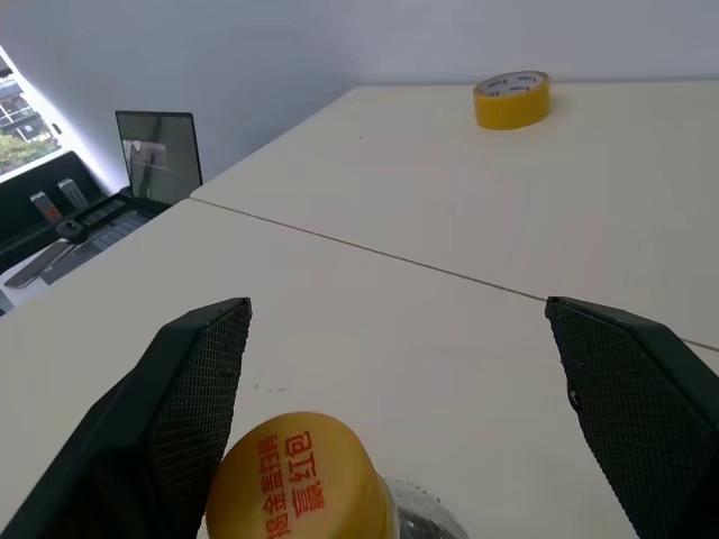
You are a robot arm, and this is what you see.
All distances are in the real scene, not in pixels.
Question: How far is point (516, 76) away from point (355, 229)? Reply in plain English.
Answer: From point (516, 76) to point (355, 229) it is 281 mm.

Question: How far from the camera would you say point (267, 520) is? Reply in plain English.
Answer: The camera sees point (267, 520) at a depth of 71 mm.

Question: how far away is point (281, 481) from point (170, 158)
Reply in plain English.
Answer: A straight line from point (170, 158) to point (281, 481) would be 890 mm long.

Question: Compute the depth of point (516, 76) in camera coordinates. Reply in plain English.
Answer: From the viewpoint of this photo, point (516, 76) is 516 mm away.

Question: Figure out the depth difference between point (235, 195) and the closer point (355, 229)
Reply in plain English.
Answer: How much farther point (235, 195) is than point (355, 229) from the camera: 144 mm.

